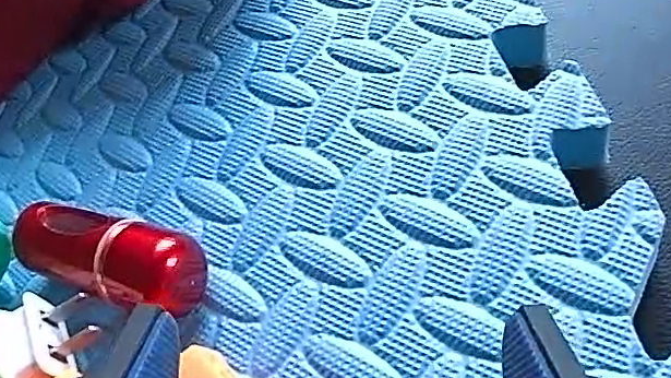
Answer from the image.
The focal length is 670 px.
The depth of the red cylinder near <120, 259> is 7 inches.
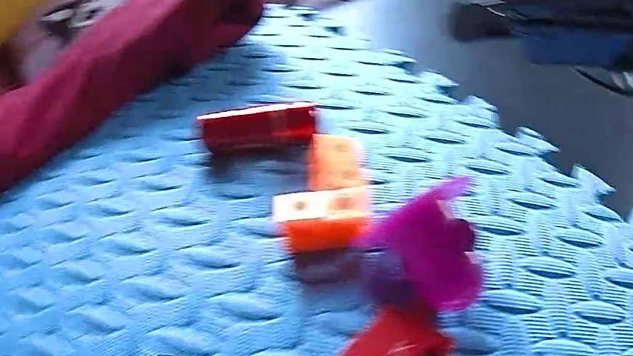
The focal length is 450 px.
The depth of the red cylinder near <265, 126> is 10 inches.
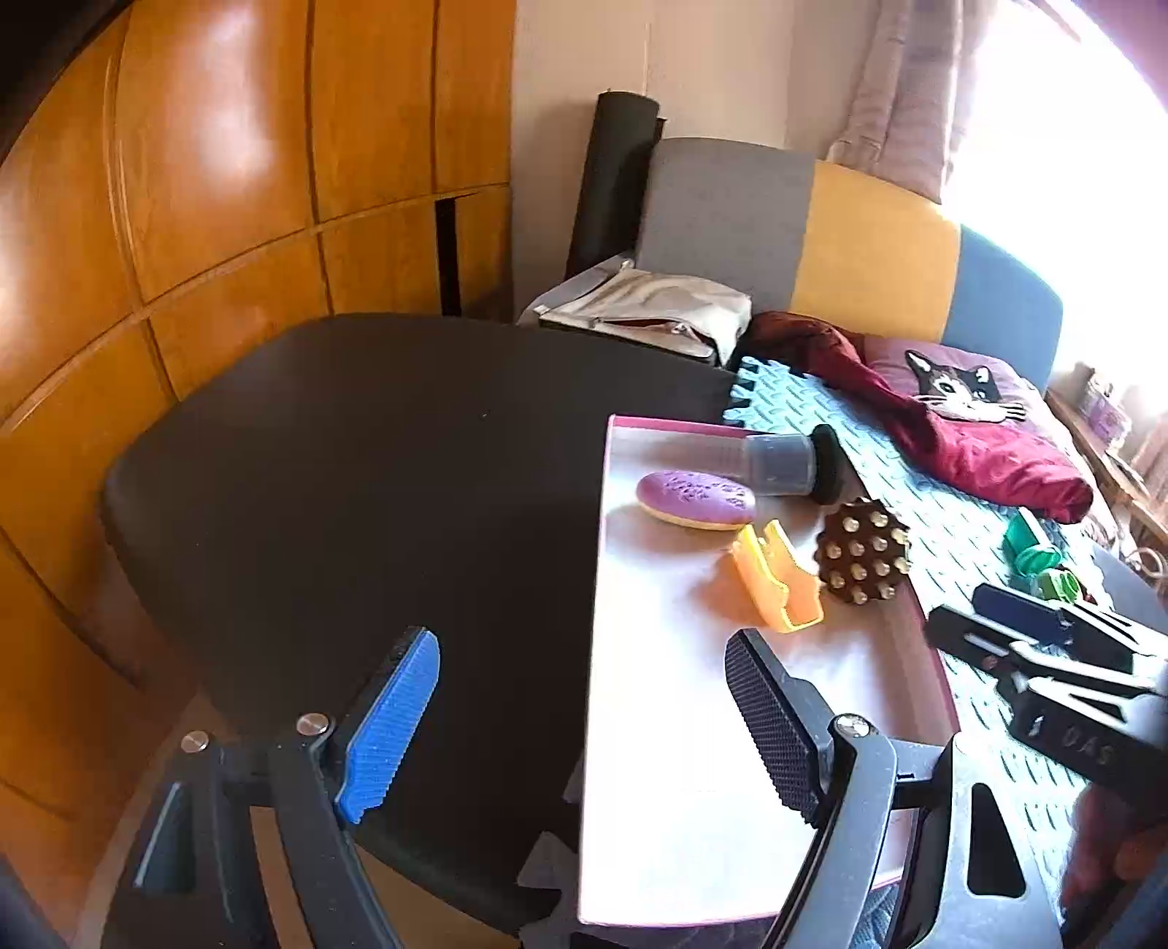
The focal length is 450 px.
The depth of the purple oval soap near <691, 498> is 10 inches.
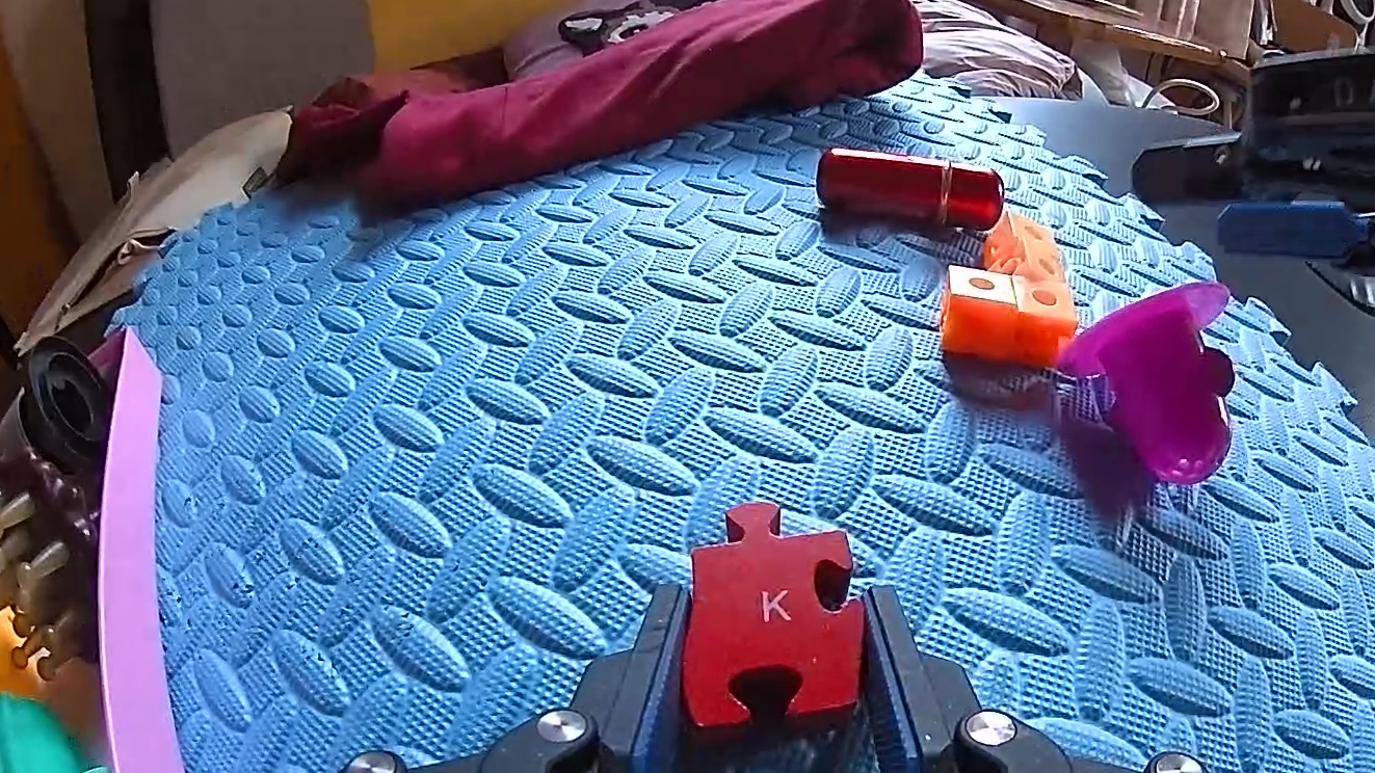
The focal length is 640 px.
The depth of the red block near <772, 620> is 4 inches.
